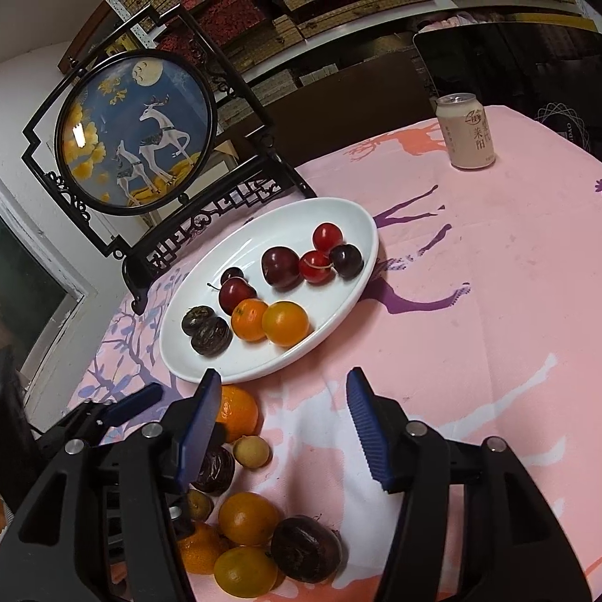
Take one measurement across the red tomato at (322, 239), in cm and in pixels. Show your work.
Physical span ≈ 3.0 cm
Edges: (314, 246), (338, 228)
Span in pixels = √((338 − 314)² + (246 − 228)²) = 30 px
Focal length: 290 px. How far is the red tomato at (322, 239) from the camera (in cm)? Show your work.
Distance = focal length × physical span ÷ span in pixels = 290 × 3.0 ÷ 30 = 29.0 cm
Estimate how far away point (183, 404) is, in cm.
9.1
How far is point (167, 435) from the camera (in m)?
0.075
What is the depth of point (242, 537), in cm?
11.9
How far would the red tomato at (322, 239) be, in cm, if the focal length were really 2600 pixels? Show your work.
Distance = focal length × physical span ÷ span in pixels = 2600 × 3.0 ÷ 30 = 260.0 cm
